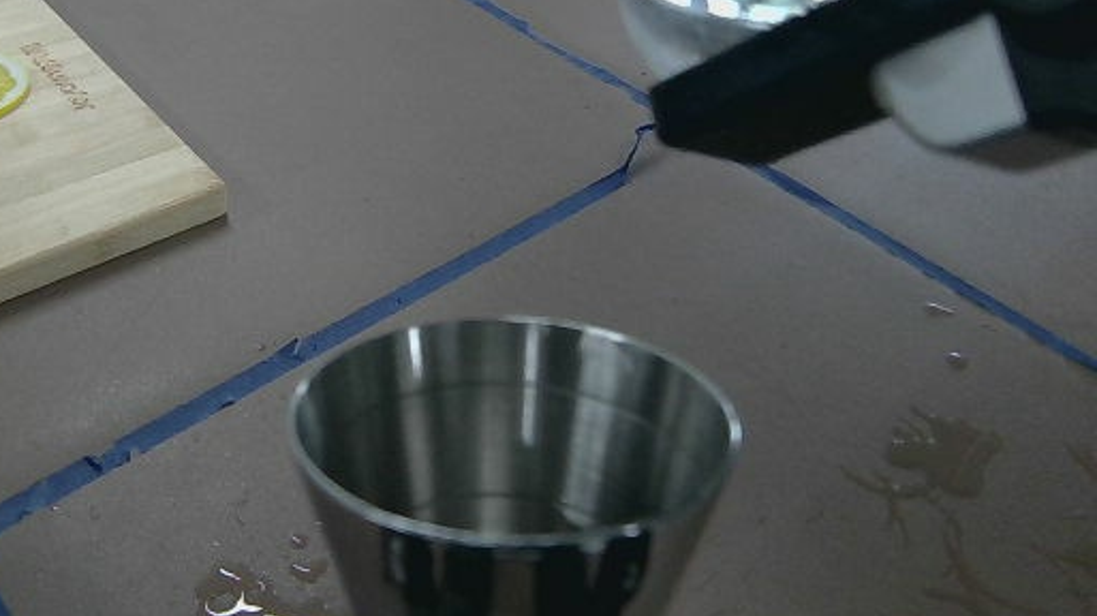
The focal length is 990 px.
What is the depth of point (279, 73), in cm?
53.8
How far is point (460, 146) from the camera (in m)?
0.498
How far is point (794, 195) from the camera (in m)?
0.489
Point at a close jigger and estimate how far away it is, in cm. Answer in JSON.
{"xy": [514, 478], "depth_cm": 13.8}
